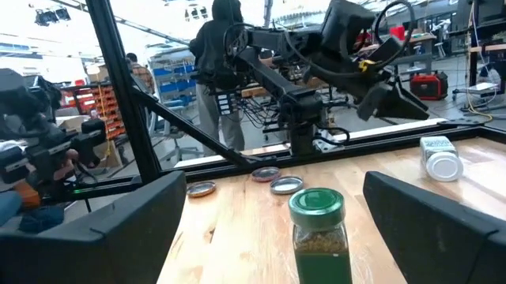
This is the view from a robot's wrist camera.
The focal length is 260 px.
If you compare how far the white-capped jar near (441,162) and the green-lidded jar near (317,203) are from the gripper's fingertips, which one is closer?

The green-lidded jar

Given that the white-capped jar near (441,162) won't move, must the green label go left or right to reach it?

Right

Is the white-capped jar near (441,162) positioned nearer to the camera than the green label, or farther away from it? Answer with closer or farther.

Farther

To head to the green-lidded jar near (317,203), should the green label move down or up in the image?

Up

